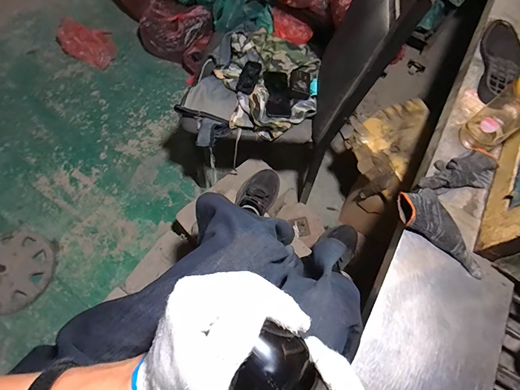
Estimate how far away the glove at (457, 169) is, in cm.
60.6
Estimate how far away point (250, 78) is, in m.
0.935
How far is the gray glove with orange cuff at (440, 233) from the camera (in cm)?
56.0
